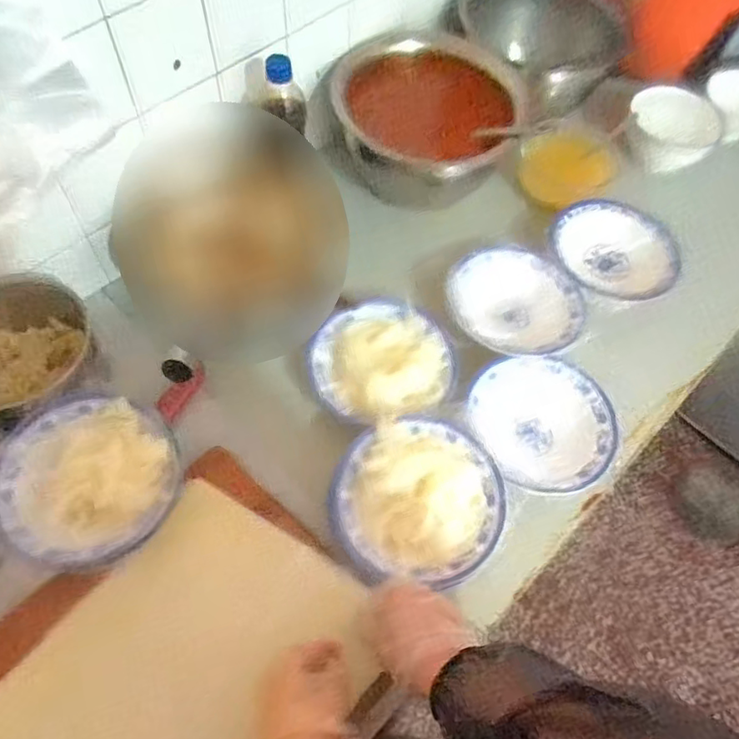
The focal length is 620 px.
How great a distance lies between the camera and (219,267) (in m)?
0.744

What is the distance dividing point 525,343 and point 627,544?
0.892 m

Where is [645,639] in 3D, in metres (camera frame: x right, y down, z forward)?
(0.590, 0.576, 1.330)

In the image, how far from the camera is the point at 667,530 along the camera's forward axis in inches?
56.90

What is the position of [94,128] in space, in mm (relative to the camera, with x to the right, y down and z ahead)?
(-261, -230, 592)

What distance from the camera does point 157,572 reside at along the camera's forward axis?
59.5cm

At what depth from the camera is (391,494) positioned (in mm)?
627

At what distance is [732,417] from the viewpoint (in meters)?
1.488

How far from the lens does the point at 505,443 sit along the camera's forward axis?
742 mm

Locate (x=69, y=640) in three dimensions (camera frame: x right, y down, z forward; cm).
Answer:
(-27.1, 24.5, 56.2)

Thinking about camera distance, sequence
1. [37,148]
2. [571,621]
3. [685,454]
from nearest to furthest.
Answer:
1. [37,148]
2. [571,621]
3. [685,454]

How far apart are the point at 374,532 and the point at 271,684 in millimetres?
182

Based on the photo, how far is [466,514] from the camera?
62.1 centimetres

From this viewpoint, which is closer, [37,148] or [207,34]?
[37,148]

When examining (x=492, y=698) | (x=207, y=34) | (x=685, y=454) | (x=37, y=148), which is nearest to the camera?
(x=492, y=698)

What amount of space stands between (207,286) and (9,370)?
23.2 cm

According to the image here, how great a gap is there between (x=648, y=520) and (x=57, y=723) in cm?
130.5

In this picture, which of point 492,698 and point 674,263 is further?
point 674,263

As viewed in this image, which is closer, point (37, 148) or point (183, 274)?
point (37, 148)

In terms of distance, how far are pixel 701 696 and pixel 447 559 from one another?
1042 mm

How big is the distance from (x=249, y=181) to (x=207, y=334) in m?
0.187

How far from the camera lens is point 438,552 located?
594 mm

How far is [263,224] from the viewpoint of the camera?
2.433 feet
